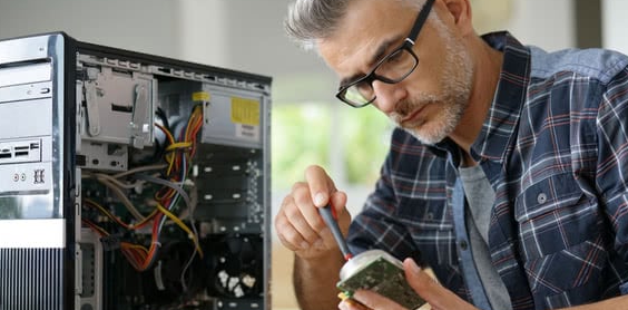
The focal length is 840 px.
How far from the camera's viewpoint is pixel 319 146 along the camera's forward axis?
24.7ft

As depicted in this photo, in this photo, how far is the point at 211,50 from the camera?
23.3 feet

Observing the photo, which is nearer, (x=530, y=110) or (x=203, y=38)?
(x=530, y=110)

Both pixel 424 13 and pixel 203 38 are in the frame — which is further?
pixel 203 38

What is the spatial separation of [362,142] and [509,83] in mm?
6033

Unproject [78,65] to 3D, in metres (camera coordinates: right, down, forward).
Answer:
(-0.34, -0.13, 1.21)

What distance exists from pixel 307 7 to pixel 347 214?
1.21 ft

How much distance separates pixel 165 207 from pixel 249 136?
222mm

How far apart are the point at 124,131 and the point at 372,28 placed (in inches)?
17.0

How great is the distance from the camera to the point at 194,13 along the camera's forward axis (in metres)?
7.13

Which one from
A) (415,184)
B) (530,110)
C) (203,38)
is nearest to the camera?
(530,110)

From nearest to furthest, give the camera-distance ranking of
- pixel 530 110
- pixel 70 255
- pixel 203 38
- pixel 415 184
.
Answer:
pixel 70 255
pixel 530 110
pixel 415 184
pixel 203 38

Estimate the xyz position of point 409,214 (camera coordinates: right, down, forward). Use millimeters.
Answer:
(194, 122, 1711)

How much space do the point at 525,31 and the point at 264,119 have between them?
4.04 meters

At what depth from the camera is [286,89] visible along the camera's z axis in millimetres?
7417

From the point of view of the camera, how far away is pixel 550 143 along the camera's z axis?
53.4 inches

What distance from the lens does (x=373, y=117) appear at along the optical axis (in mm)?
7596

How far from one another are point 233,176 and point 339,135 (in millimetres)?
5857

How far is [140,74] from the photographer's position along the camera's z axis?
52.5 inches

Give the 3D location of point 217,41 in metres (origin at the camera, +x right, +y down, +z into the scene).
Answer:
(-0.82, -0.96, 7.12)

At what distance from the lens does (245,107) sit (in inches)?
61.3

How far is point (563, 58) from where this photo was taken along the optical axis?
4.70 ft

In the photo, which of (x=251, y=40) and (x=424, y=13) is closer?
(x=424, y=13)
